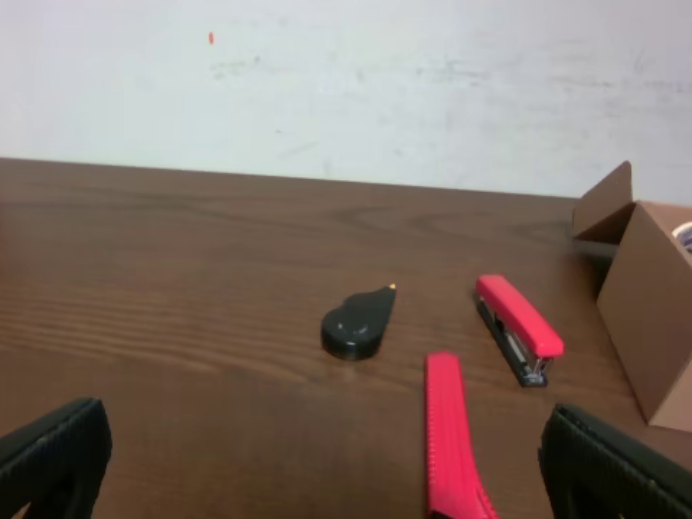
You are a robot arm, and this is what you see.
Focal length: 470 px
**Looking at this photo, is the spot at pixel (366, 464) or the spot at pixel (555, 456) farther from where the picture was taken? Tell me briefly.**
That would be the spot at pixel (366, 464).

**What distance is the spot at pixel (12, 466) from the camera at? Tell me briefly.**
Roughly 6.6 centimeters from the viewpoint.

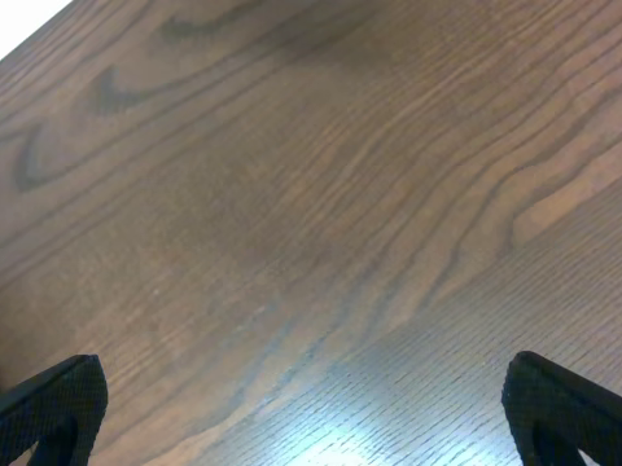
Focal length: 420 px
**What distance is the spot at pixel (386, 241) from the camera at? Tell me briefly.**
Roughly 29.9 centimeters from the viewpoint.

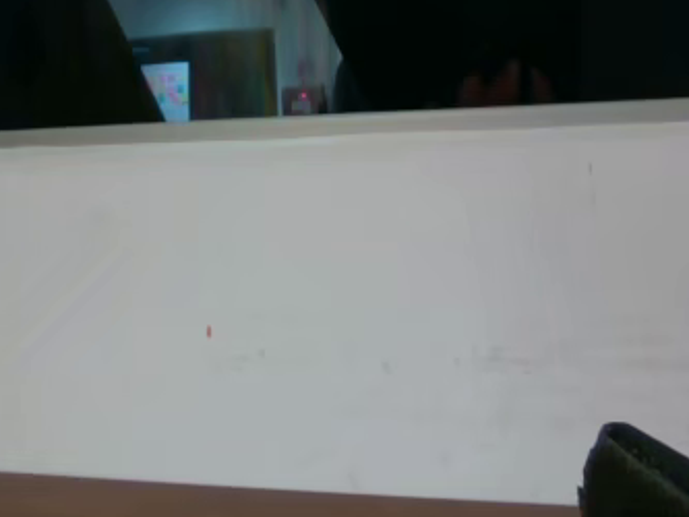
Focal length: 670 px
**What distance is the spot at pixel (636, 240) from the camera at? Tell me briefly.**
Roughly 62.3 centimeters from the viewpoint.

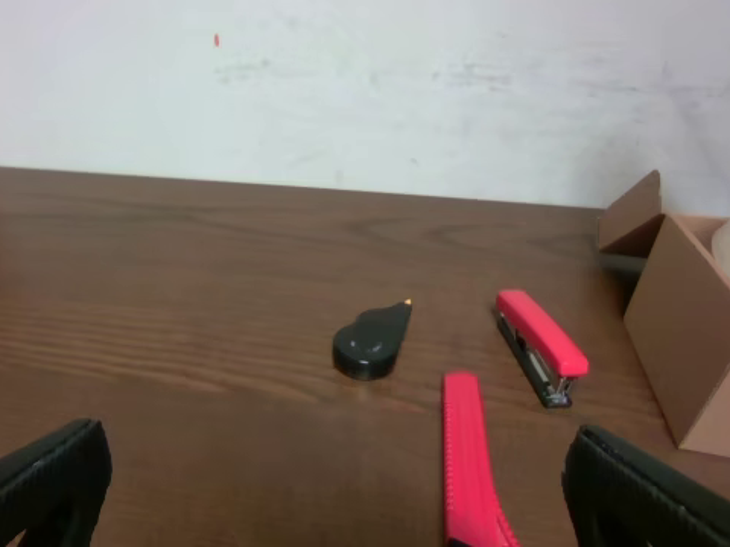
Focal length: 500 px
**What distance is the spot at pixel (692, 163) from the camera at? Tell me briefly.**
Roughly 57.4 centimeters from the viewpoint.

